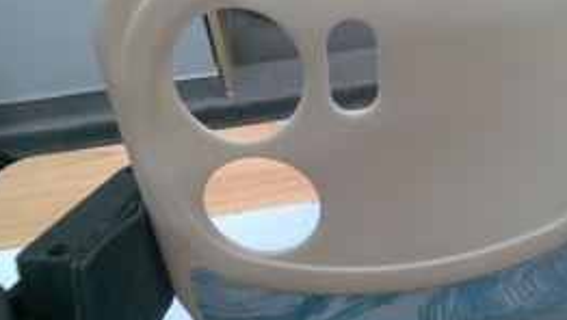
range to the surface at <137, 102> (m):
0.062
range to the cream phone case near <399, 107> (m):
0.060
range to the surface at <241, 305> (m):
0.076
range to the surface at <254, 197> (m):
0.264
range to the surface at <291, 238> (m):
0.234
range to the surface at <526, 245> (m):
0.069
